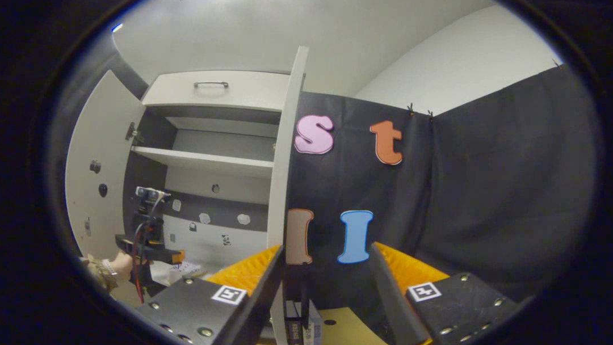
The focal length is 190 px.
Question: Tell me if pixel [352, 71] is farther away than pixel [406, 181]. Format: JSON
Answer: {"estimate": true}

Question: camera to pixel [377, 180] distance pls
Give it in centimeters. Format: JSON
Answer: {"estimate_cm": 77.8}

Question: Are the camera and pixel [340, 243] separated by more than 100 cm? Format: JSON
Answer: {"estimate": false}

Question: distance pixel [340, 243] and pixel [416, 77]
Give it in centimeters. Format: JSON
Answer: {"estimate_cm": 144.6}

Question: Estimate, in the real 3D scene, the distance from pixel [264, 247] to pixel [377, 180]. Give it in centimeters. Format: JSON
Answer: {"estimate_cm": 57.9}

Question: Which object has the greater depth, pixel [416, 77] or pixel [264, 247]? Format: JSON
Answer: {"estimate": "pixel [416, 77]"}

Question: Depth reading at pixel [236, 63], in centimeters? Format: JSON
Answer: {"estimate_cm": 150.8}

